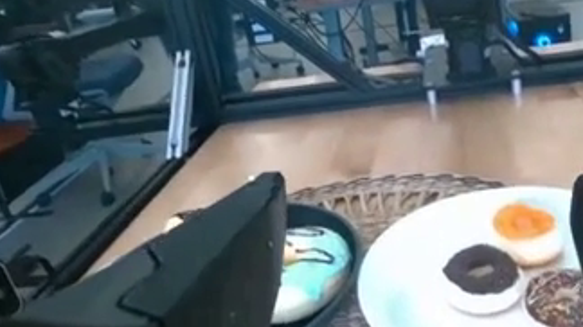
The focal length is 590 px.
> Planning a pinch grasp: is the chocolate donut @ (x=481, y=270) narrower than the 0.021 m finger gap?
no
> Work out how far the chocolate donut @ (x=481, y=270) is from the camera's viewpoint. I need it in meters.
Estimated at 0.365 m.
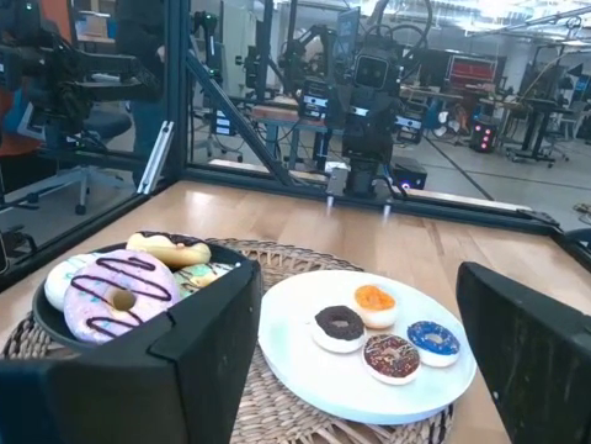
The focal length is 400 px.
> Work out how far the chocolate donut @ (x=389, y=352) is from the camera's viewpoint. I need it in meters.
Estimated at 0.339 m.
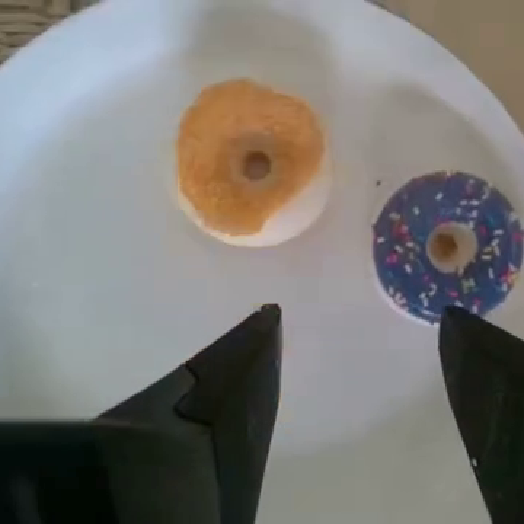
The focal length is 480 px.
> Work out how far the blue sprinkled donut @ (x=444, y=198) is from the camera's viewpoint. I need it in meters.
Estimated at 0.140 m.
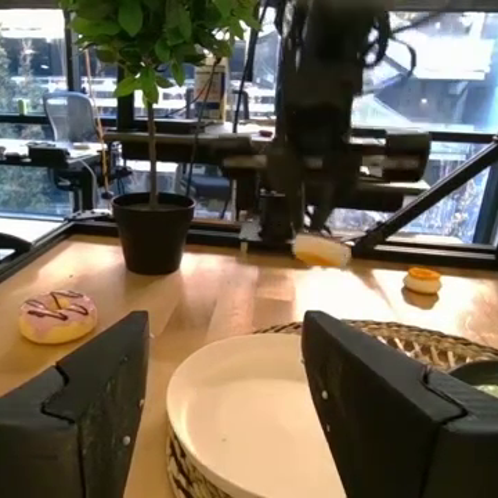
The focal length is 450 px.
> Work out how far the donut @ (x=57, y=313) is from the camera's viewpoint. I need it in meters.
Estimated at 0.437 m.
